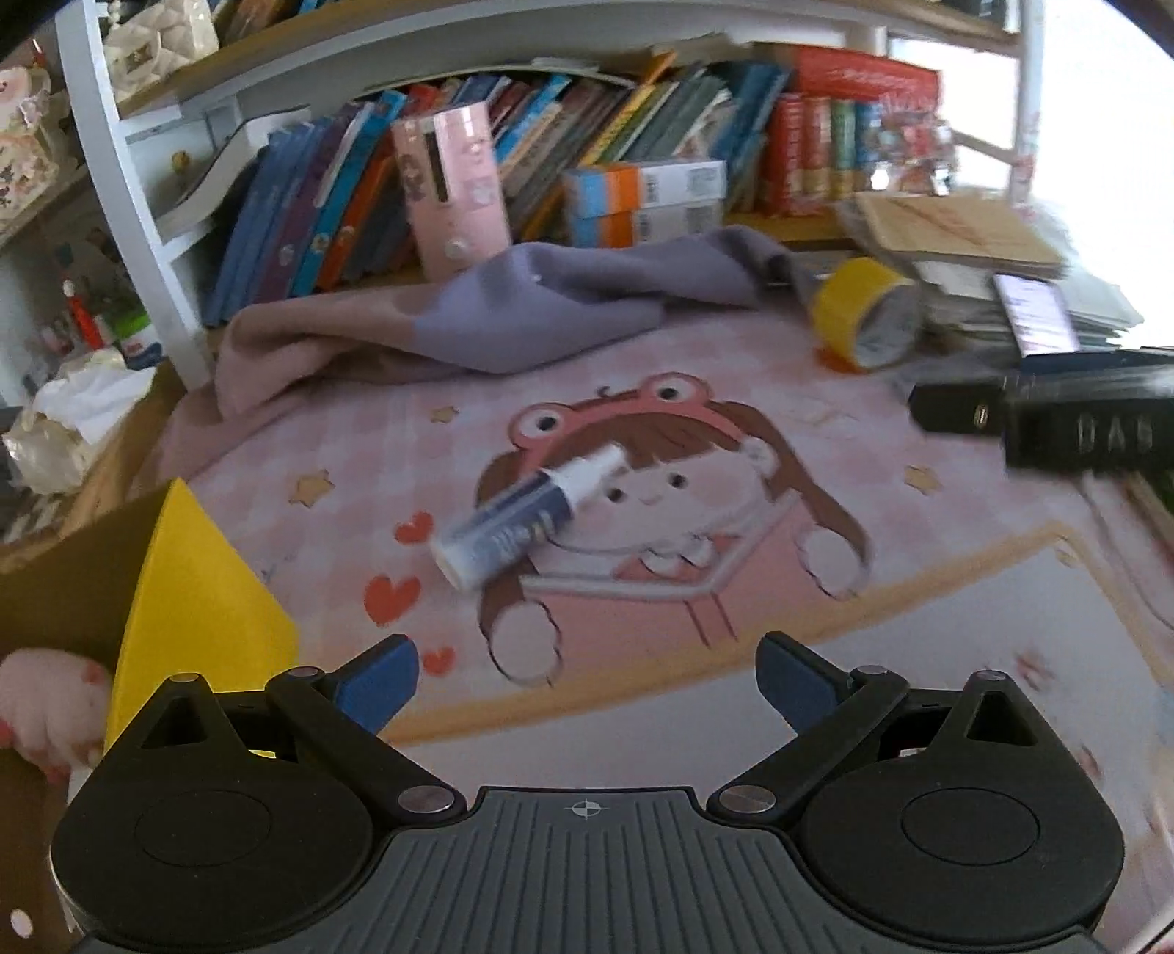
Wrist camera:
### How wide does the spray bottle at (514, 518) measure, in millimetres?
32

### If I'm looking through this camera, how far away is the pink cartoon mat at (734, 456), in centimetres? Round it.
33

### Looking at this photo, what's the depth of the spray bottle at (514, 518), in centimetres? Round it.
27

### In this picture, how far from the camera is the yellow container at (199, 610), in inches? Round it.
7

